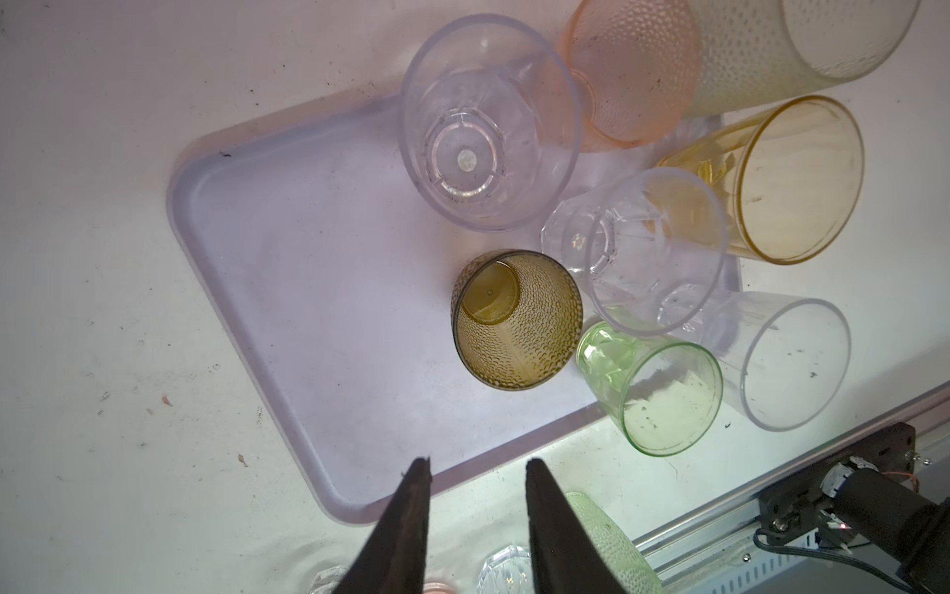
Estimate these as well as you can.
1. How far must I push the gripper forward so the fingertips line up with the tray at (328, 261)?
153 millimeters
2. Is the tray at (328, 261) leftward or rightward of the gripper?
Left
